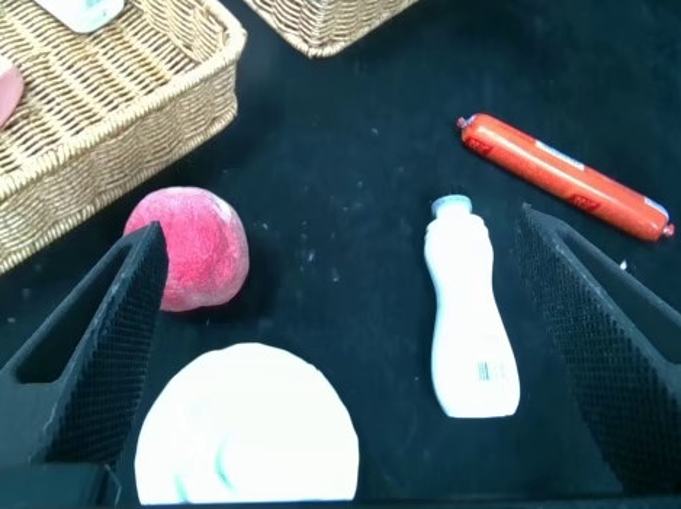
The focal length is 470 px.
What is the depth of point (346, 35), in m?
0.380
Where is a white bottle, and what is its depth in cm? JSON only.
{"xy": [474, 366], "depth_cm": 25.7}
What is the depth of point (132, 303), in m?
0.099
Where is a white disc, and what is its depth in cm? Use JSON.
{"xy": [247, 435], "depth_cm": 23.5}
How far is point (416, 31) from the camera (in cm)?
41.3
